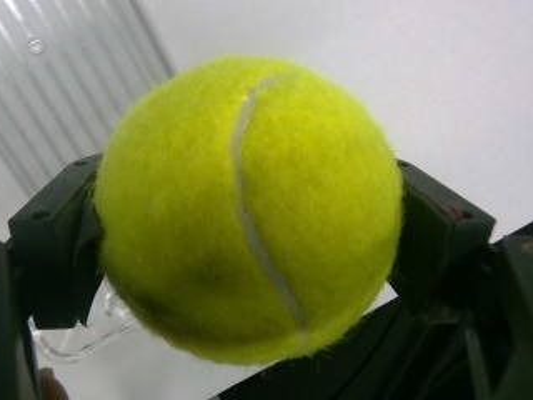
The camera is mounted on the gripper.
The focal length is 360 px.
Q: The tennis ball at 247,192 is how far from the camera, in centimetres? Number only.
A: 6.4
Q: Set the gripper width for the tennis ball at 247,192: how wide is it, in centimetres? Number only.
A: 6.5
